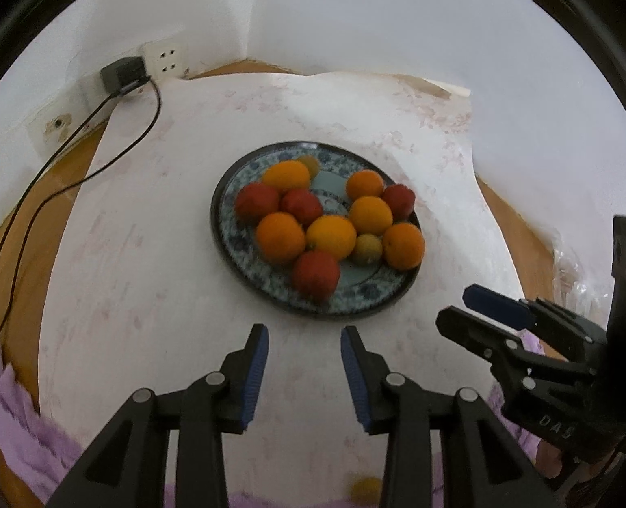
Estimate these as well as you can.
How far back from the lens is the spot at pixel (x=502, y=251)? Around 0.266 meters.
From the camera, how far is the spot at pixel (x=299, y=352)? About 0.155 meters from the camera.
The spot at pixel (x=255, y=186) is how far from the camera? Depth: 0.170 meters.
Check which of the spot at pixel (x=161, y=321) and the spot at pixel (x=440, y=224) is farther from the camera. It would be the spot at pixel (x=440, y=224).
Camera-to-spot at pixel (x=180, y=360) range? That's 0.132 meters.
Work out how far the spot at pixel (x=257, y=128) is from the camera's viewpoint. Maybe 0.259 meters.
